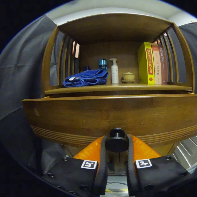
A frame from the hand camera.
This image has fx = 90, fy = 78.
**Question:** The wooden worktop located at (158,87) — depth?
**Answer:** 22.6 cm.

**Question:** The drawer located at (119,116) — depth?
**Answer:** 14.8 cm.

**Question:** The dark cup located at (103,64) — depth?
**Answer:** 54.9 cm.

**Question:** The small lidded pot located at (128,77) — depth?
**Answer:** 50.8 cm.

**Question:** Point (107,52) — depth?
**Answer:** 58.4 cm.

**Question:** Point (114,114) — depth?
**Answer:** 14.9 cm.

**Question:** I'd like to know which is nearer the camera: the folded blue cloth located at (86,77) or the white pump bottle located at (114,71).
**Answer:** The folded blue cloth.

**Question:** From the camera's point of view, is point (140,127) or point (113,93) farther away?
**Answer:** Point (113,93).

